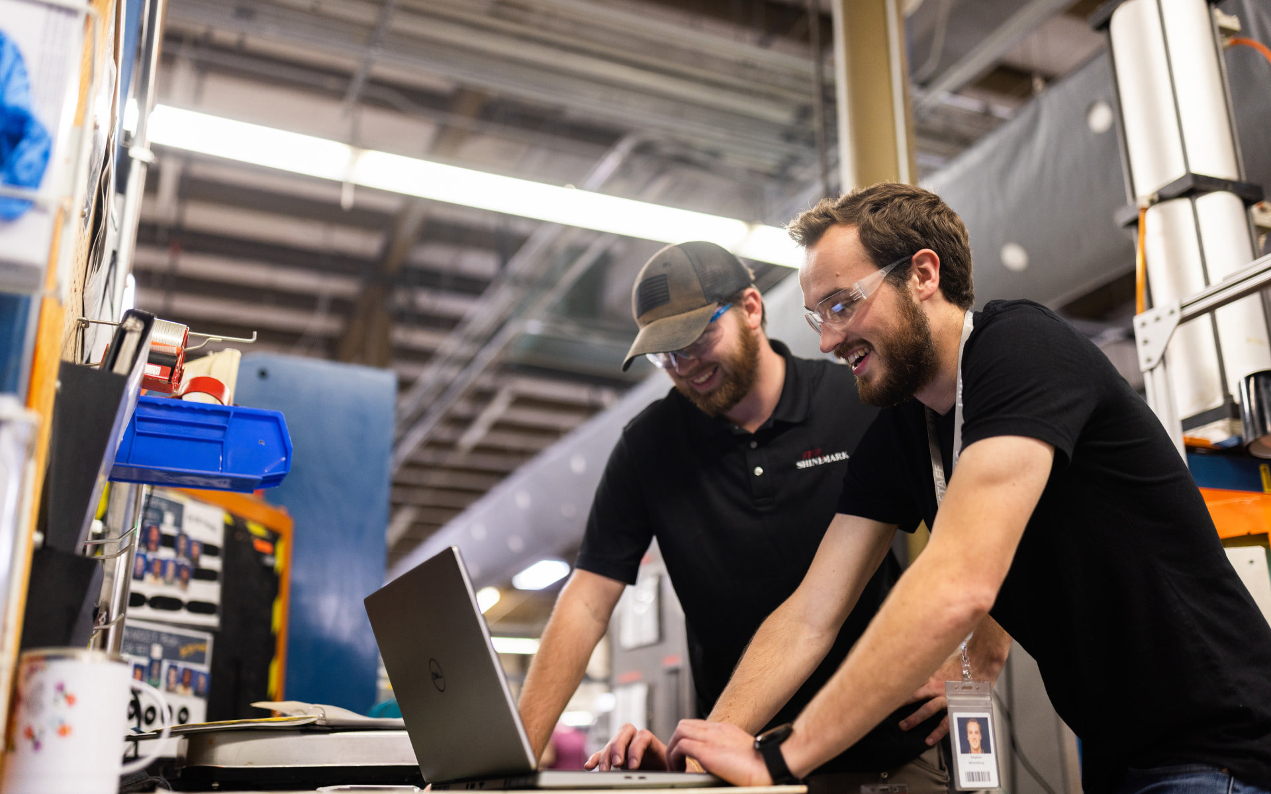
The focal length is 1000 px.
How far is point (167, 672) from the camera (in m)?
2.539
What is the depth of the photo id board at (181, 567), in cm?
260.4
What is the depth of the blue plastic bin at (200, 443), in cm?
148.2
